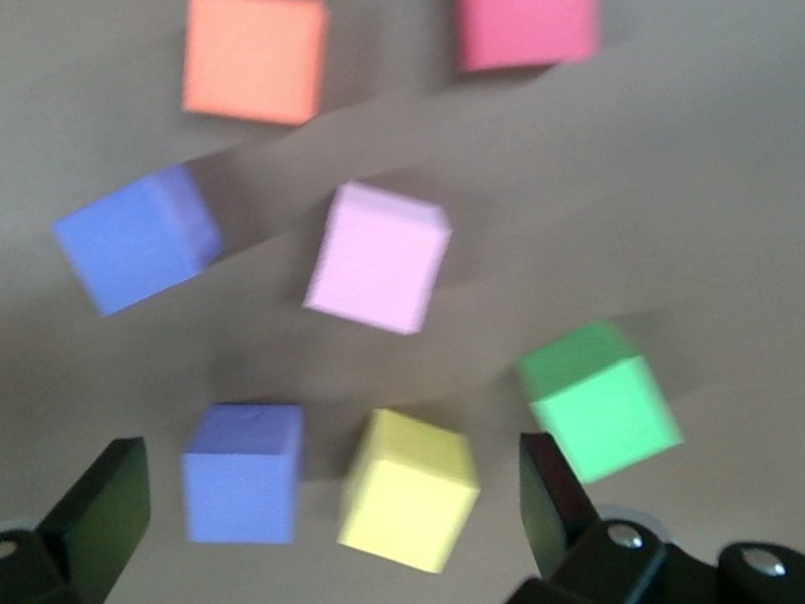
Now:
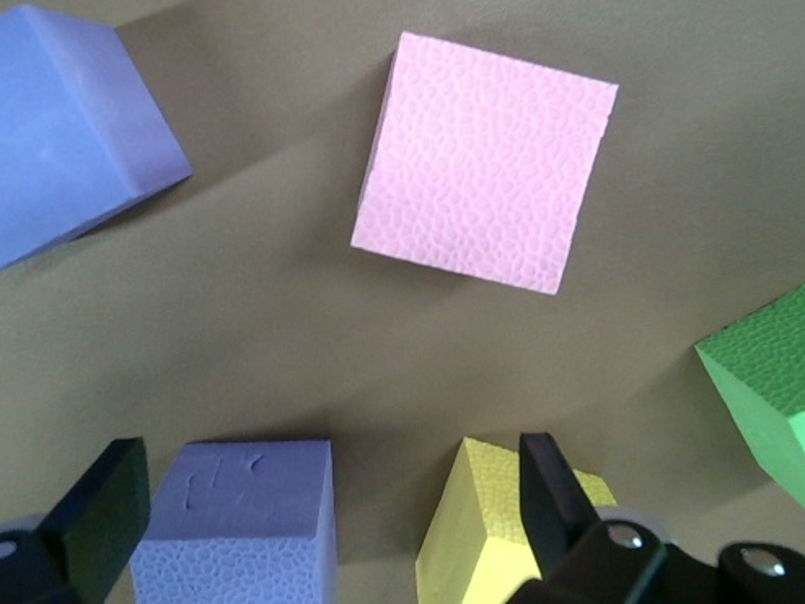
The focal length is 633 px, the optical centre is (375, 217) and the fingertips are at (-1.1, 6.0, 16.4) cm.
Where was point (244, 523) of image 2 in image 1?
[246, 448]
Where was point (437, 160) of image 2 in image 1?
[355, 261]
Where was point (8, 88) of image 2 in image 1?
[136, 218]
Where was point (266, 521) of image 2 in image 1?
[258, 449]
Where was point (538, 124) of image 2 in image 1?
[408, 246]
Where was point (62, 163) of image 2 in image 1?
[160, 256]
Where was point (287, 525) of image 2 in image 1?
[270, 451]
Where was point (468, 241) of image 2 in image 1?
[371, 304]
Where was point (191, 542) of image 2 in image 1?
[215, 455]
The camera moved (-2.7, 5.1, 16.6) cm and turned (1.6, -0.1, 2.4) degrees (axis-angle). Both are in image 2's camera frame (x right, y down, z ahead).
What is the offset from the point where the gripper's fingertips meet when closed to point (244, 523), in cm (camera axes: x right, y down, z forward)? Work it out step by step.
In image 1: (246, 448)
Lens distortion: small
Corrected for the turn = (246, 448) rotated by (-1.6, 0.1, -2.4) degrees = (256, 473)
Disparity in y = 473 - 523 = -50 px
Pixels from centre = 473 - 217 = 256 px
Depth = (focal length * move down - pixels from centre * move ahead) / disparity = (633 * 5.1 - 256 * 16.6) / (-50) = (3228.3 - 4249.6) / (-50) = -1021.3 / (-50) = 20.4 cm
Right of the camera ~ -4.3 cm
Down from the camera ~ 10.0 cm
Offset = (right, down, depth) - fingertips = (-4.3, 10.0, 20.4) - (-1.1, 6.0, 16.4) = (-3.2, 4.0, 4.0) cm
Would closing now pinch that exact spot? no
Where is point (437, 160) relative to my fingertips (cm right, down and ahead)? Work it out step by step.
In image 1: (355, 261)
Lens distortion: small
Corrected for the turn = (355, 261) rotated by (-1.6, 0.1, -2.4) degrees = (358, 280)
Disparity in y = 280 - 160 = 120 px
Pixels from centre = 280 - 217 = 63 px
Depth = (focal length * move down - pixels from centre * move ahead) / disparity = (633 * 5.1 - 63 * 16.6) / 120 = (3228.3 - 1045.8) / 120 = 2182.5 / 120 = 18.2 cm
Right of the camera = (x - centre x) * depth / focal length = (437 - 375) * 18.2 / 633 = 1.8 cm
Down from the camera = (y - centre y) * depth / focal length = (160 - 217) * 18.2 / 633 = -1.6 cm
Offset = (right, down, depth) - fingertips = (1.8, -1.6, 18.2) - (-1.1, 6.0, 16.4) = (2.9, -7.6, 1.8) cm
Would closing now pinch that exact spot? no
